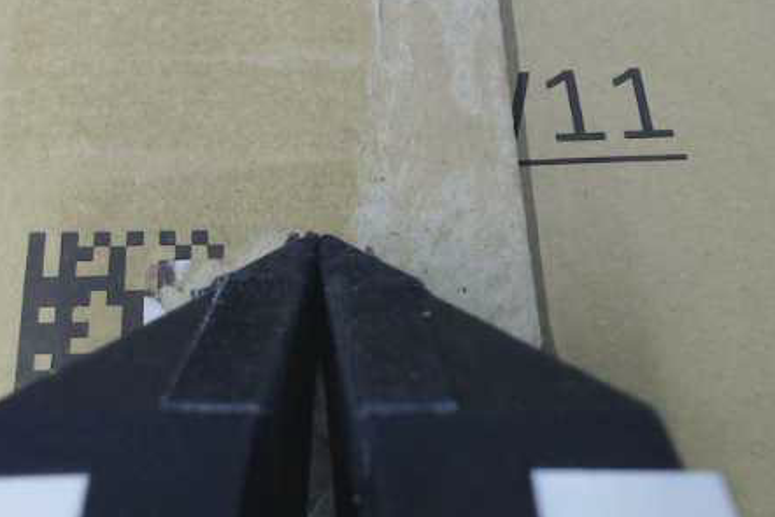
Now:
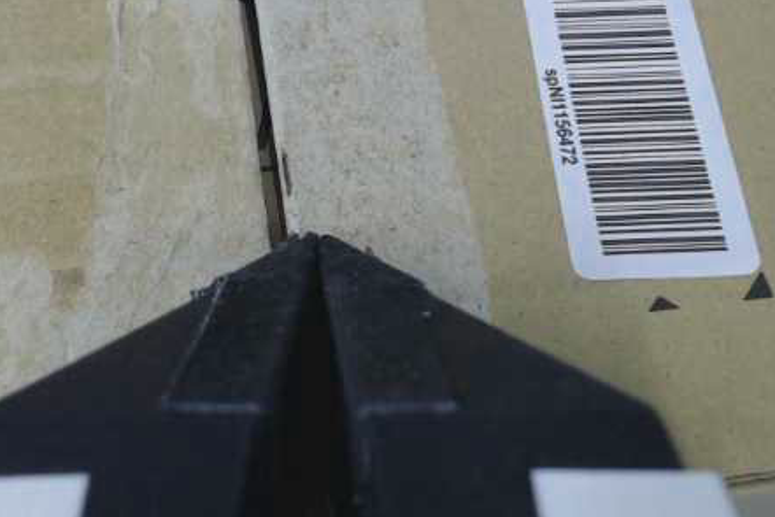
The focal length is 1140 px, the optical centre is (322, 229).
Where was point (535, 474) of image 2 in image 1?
on the gripper
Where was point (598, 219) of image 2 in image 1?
moved
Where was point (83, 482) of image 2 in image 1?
on the gripper
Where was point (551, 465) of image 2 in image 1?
on the gripper
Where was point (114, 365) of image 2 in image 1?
on the gripper
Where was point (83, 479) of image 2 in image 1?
on the gripper
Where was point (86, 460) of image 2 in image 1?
on the gripper
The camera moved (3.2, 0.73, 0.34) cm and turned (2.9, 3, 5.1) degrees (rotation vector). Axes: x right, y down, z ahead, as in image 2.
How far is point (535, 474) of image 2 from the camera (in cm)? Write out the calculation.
In image 1: it moves with the camera, so can't triangulate
Estimated depth ~ 8.4 cm
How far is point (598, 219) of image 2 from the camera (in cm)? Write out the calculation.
In image 1: it moved, so can't triangulate
Estimated depth ~ 17.7 cm
